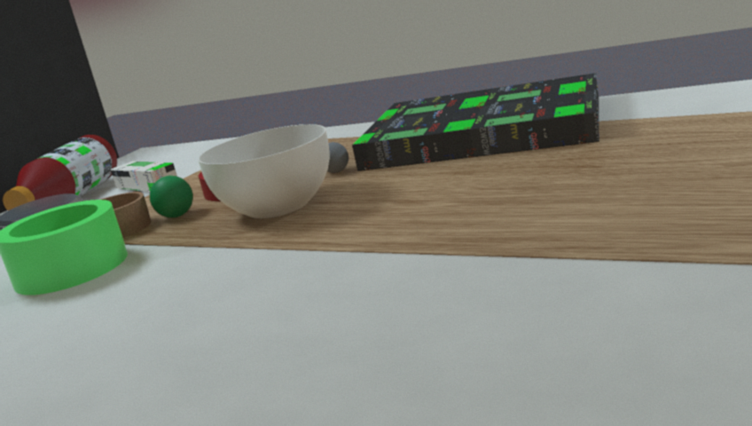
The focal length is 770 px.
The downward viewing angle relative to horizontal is 18°.
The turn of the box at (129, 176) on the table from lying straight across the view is 40°.
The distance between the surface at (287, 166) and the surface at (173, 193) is 14.9 cm.
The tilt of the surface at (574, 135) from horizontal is 90°.
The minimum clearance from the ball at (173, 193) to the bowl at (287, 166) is 3.9 cm.
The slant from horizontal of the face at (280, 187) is 69°.
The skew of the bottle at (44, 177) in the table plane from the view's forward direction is 13°.
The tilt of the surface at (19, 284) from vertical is 1°.
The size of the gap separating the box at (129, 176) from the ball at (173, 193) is 10.8 cm.
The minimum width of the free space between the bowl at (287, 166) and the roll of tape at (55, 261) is 8.4 cm.
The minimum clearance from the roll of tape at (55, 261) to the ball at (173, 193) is 5.3 cm.
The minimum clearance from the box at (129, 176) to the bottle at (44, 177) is 2.4 cm.
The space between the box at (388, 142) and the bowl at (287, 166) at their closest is 4.7 cm.
